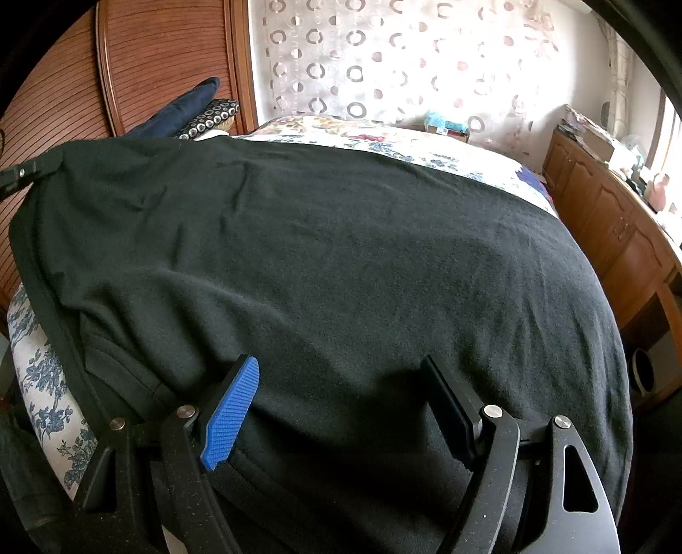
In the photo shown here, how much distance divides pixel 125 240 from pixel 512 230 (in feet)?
1.084

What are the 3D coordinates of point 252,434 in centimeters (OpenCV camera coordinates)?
(-3.7, 6.1, 10.0)

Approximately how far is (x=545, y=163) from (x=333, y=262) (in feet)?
7.056

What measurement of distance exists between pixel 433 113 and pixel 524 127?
68.5cm

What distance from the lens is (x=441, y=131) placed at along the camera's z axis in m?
1.403

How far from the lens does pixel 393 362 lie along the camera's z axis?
0.395 feet

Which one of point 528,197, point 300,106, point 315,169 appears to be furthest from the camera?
point 300,106

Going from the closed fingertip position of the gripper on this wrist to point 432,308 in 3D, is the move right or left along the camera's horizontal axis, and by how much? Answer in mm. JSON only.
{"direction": "right", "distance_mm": 50}

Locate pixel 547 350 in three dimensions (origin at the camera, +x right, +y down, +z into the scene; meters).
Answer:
(0.119, 0.033, 0.116)

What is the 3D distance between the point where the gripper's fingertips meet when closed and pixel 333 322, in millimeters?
23

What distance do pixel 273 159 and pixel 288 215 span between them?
105 millimetres

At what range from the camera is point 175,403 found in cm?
10.3

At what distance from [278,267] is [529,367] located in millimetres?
154

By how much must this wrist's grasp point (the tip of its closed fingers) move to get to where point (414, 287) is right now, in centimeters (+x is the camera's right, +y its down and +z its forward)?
(4.3, -4.0, 2.0)

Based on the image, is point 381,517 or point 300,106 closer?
point 381,517

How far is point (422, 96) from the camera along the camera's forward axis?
141.2 cm

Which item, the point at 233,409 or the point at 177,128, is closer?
the point at 233,409

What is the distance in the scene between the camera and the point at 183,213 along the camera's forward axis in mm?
198

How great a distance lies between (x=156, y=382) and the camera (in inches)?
4.22

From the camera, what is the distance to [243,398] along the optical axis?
0.090m

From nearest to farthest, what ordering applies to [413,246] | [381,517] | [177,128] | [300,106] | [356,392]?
[381,517], [356,392], [413,246], [177,128], [300,106]

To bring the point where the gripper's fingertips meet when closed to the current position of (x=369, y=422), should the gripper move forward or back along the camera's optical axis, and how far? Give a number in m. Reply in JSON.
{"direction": "back", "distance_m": 0.027}

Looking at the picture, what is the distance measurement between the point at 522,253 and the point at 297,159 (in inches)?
8.70

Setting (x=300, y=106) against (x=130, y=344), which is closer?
(x=130, y=344)

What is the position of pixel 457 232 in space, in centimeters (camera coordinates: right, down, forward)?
(8.4, -4.3, 17.4)

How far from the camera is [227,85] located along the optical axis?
88.0cm

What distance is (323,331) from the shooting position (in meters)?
0.131
